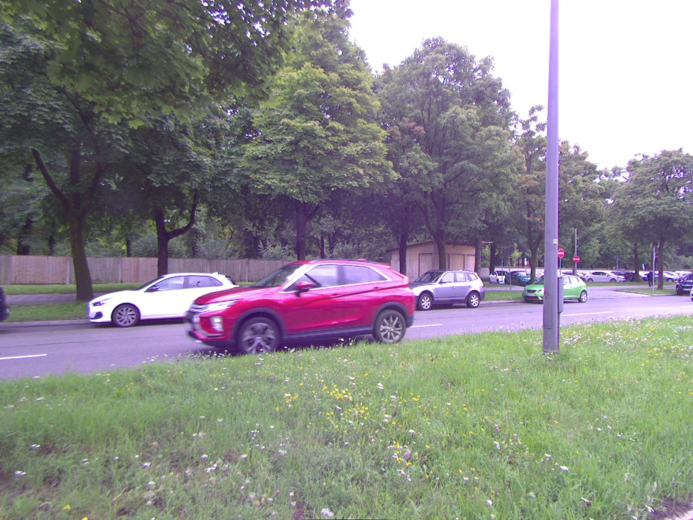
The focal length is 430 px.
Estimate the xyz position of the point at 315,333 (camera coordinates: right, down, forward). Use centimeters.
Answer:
(-56, 125, 762)

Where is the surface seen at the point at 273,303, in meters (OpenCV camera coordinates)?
(-1.23, 0.70, 7.22)

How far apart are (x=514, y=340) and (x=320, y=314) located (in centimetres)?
338

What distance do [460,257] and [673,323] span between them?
3170 centimetres

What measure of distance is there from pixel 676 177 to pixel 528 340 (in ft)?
115

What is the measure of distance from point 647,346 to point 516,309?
8.97m

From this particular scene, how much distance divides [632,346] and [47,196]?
67.3 feet

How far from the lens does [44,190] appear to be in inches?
691

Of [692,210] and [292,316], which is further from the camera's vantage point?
[692,210]

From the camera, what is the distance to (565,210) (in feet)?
82.0

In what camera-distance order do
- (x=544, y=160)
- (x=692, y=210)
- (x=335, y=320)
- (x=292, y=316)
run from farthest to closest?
(x=692, y=210) > (x=335, y=320) > (x=292, y=316) > (x=544, y=160)

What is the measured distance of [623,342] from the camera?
7.13 metres

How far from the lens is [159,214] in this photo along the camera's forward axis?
2224cm

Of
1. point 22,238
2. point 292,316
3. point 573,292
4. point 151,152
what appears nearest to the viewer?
point 292,316

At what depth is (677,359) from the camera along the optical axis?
5.72 m

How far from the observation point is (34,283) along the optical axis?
2255cm

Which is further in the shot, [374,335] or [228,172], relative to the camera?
[228,172]

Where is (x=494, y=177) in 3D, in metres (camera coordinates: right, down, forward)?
(7.07, -3.75, 20.31)

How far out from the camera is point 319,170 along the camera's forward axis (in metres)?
16.1

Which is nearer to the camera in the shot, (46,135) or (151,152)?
(46,135)

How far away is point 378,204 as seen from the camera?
2643 centimetres

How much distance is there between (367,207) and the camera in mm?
27941

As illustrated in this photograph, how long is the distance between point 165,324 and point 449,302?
40.7ft
